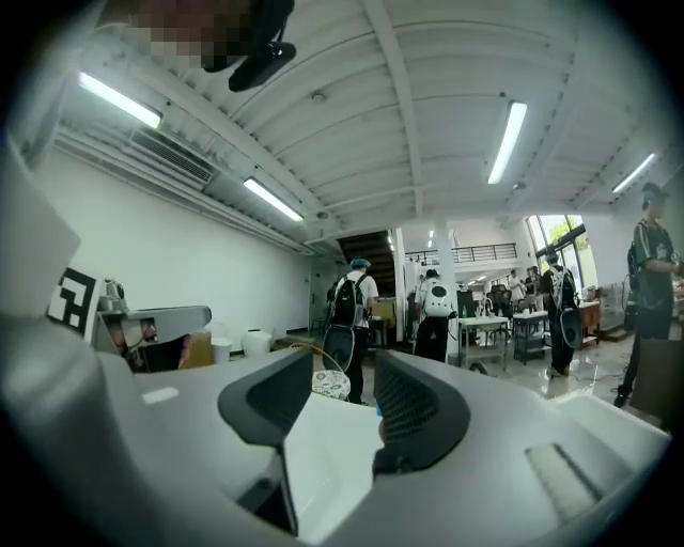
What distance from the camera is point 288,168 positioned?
1956 mm

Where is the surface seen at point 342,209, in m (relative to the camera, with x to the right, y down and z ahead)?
(-0.037, -1.173, 3.006)

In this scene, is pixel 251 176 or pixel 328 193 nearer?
pixel 251 176

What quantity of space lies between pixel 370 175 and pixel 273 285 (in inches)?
118.64

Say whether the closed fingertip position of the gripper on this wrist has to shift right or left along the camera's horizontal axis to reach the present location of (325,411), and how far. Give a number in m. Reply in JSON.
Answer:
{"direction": "left", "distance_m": 0.079}

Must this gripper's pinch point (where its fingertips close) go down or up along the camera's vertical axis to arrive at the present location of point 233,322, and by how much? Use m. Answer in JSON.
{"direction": "down", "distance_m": 0.904}

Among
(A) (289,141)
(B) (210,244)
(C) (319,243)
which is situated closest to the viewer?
(A) (289,141)

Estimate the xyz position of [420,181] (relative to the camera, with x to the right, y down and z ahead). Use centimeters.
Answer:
(102.7, -121.0, 190.1)

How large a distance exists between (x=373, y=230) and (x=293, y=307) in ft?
9.067

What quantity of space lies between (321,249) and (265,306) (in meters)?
2.013

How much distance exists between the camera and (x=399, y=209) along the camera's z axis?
9.557ft

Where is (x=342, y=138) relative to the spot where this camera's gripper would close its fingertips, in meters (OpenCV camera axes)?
(-0.015, -1.552, 1.422)

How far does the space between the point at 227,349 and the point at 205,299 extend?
0.957m

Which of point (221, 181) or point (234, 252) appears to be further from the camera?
point (234, 252)

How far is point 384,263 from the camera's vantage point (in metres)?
4.309

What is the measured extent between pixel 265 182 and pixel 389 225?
7.697 ft

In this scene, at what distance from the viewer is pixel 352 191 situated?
2.481m

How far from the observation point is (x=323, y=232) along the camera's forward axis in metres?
3.751

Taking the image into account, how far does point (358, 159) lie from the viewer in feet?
6.038

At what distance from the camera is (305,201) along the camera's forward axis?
2.503 metres

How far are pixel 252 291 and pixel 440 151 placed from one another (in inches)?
153.84

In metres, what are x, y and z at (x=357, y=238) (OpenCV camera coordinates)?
(0.319, -0.777, 3.880)

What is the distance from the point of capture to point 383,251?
3.967m

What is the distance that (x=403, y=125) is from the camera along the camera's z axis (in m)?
1.310

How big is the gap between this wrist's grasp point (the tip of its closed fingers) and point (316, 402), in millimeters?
823

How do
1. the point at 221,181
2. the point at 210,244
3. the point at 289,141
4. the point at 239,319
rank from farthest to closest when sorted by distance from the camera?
1. the point at 239,319
2. the point at 210,244
3. the point at 221,181
4. the point at 289,141
